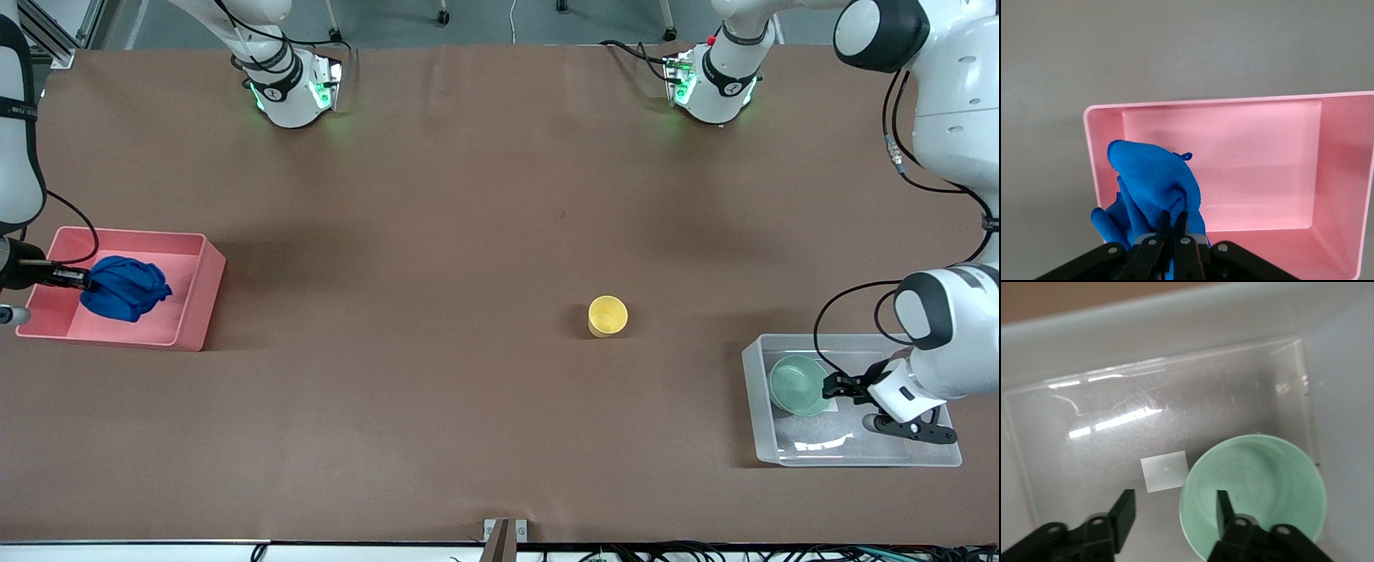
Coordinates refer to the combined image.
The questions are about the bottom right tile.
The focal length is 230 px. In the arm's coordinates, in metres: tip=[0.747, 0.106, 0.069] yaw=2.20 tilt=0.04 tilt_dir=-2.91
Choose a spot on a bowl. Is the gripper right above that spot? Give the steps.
Bowl: pixel (1257, 486)
Going straight down, the gripper lands at: (1178, 482)
Error right in the image ≈ 0.082 m
Error up in the image ≈ -0.006 m
Image right, in the arm's axes = (cos(yaw), sin(yaw)) = (cos(2.20), sin(2.20)) = (-0.589, 0.808)
Image up, in the arm's axes = (-sin(yaw), cos(yaw)) = (-0.808, -0.589)
Move = error right × image right + error up × image up = 0.082 × (-0.589, 0.808) + (-0.006) × (-0.808, -0.589) = (-0.043, 0.070) m
New position = tip + move = (0.747, 0.106) + (-0.043, 0.070) = (0.704, 0.176) m
Length of the move = √((-0.043)² + 0.070²) = 0.082 m
Lined up (within 0.02 m)? 0.082 ≥ 0.02, so no
